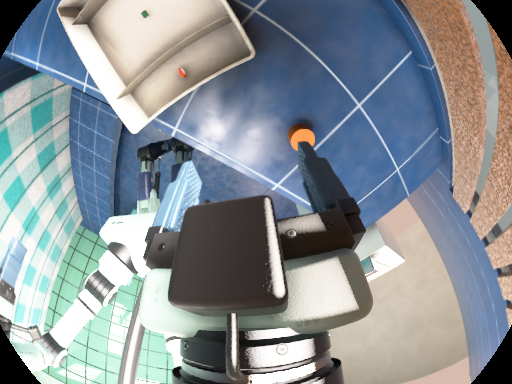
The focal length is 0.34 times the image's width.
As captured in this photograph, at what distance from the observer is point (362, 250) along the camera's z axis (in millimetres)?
440

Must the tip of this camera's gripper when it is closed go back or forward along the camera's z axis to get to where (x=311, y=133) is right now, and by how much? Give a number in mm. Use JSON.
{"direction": "forward", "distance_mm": 69}

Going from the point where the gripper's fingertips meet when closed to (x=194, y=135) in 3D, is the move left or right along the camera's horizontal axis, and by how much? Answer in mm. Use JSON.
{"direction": "left", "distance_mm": 84}

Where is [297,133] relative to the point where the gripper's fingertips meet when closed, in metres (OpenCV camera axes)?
(0.066, -0.054, 0.069)

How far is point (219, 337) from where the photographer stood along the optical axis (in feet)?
0.13

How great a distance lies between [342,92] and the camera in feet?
0.66

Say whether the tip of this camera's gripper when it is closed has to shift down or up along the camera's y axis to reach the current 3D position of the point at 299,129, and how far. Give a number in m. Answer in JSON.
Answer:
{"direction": "up", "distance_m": 0.059}

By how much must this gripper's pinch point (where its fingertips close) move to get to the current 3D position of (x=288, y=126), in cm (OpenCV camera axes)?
(5.7, -7.0, 8.4)

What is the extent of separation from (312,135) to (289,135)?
1.31 inches

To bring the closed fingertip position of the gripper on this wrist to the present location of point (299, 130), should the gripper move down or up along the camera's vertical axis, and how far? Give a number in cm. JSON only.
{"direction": "up", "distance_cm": 5.7}

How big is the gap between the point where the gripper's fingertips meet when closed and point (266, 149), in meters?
0.12

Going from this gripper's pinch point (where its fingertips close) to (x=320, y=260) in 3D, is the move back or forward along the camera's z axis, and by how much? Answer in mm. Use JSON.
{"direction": "back", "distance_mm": 98}

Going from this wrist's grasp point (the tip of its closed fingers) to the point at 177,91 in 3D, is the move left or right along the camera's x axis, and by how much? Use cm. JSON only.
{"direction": "left", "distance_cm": 9.6}

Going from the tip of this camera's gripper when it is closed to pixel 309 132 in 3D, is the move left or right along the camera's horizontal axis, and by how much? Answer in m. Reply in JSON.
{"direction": "right", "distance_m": 0.083}

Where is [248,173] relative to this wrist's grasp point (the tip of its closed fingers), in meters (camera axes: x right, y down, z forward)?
(-0.004, -0.005, 0.140)

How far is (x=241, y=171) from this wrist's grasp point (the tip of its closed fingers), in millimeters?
138

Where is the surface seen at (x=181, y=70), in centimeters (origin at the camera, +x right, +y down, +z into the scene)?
(-9.2, -15.1, 16.5)

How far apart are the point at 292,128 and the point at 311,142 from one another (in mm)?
34

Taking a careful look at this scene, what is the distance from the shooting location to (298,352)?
0.111 feet

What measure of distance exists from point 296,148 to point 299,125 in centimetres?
3.4
